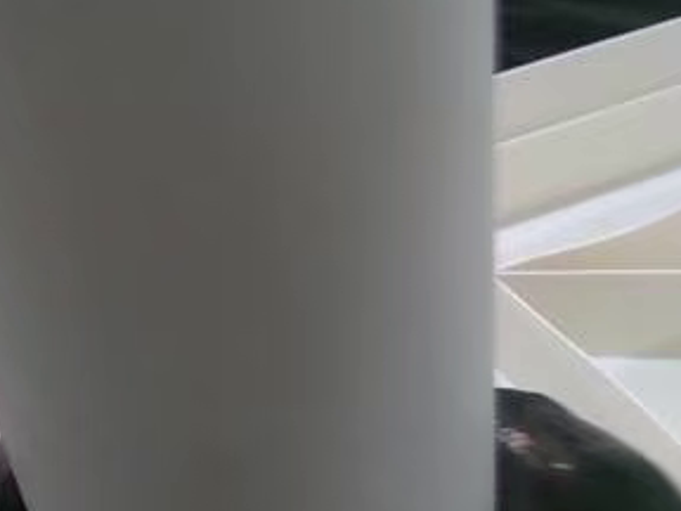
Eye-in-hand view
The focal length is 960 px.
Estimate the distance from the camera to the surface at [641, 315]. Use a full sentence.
The z-distance from the camera to the surface at [641, 315] is 313 millimetres.
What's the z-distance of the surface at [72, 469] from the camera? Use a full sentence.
The depth of the surface at [72, 469] is 57 millimetres.
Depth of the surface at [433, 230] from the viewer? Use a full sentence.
The distance between the lens and the surface at [433, 230] is 56 millimetres.
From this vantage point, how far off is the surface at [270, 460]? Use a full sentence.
Seen from the camera, the surface at [270, 460] lies at a depth of 54 millimetres.
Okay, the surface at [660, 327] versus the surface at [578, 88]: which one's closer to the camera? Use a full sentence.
Of the surface at [578, 88] and the surface at [660, 327], the one nearer the lens is the surface at [660, 327].
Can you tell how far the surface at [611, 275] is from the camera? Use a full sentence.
The z-distance from the camera to the surface at [611, 275] is 317 millimetres.
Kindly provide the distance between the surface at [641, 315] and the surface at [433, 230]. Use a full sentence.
The Euclidean distance from the surface at [641, 315] to the surface at [433, 230] measures 273 millimetres.
